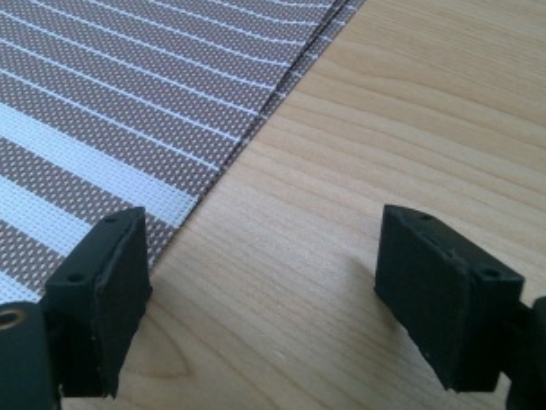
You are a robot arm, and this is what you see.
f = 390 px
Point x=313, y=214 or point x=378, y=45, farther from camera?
Point x=378, y=45.
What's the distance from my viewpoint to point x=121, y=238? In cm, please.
7.3 cm.
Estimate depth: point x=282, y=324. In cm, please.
10.4 cm.
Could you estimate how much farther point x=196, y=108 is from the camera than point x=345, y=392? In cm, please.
4.2 cm.
